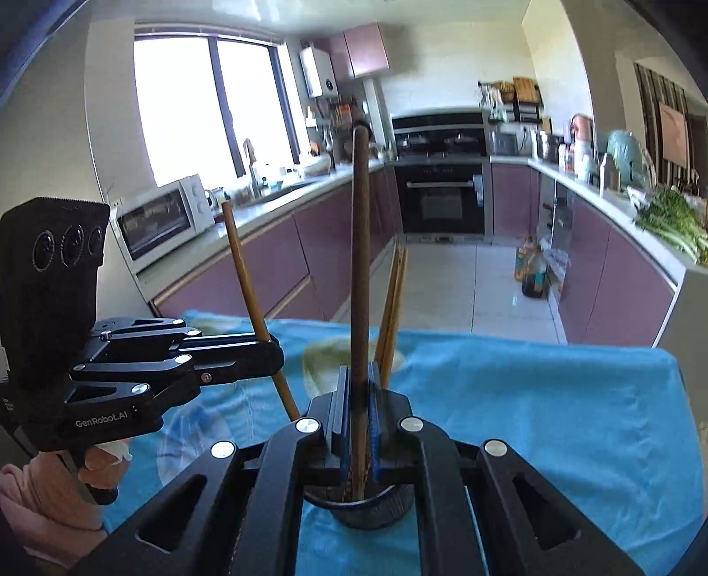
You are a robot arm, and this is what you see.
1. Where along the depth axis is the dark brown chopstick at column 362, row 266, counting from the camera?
The depth is 3.8 inches.
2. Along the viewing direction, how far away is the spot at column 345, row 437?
Somewhere near 2.9 inches.
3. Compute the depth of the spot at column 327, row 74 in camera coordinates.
Estimated at 71.6 inches.
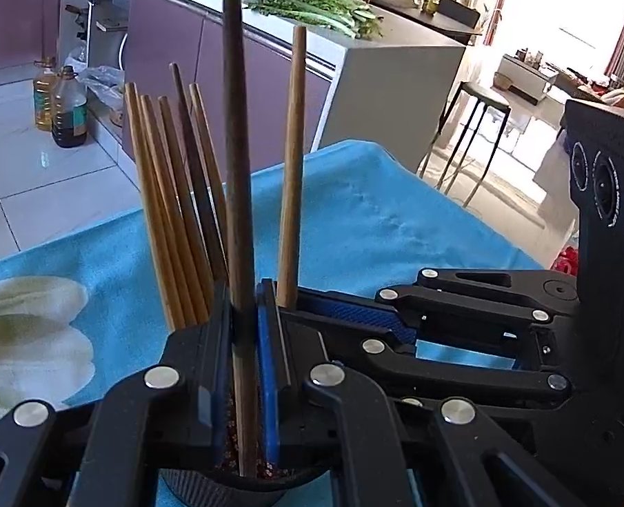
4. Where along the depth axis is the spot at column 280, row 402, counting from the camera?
The depth is 3.2 inches.
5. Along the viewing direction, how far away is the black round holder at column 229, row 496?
Somewhere near 7.3 inches.
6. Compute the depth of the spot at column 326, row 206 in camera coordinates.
Estimated at 18.0 inches.
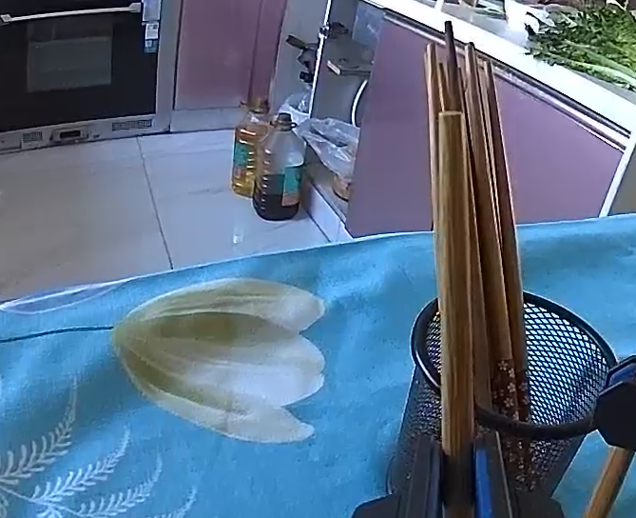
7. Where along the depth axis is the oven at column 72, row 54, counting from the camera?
The depth is 81.9 inches.
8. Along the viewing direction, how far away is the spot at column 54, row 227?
Somewhere near 69.7 inches.
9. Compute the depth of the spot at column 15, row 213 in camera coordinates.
Estimated at 71.1 inches.
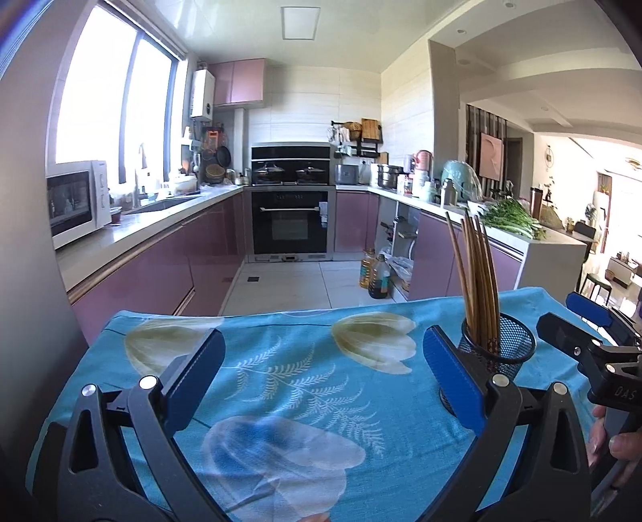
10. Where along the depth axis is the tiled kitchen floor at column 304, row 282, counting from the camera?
The depth is 84.1 inches.
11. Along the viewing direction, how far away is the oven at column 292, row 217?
Somewhere near 93.7 inches.
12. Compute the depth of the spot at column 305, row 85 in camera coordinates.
Estimated at 93.7 inches.
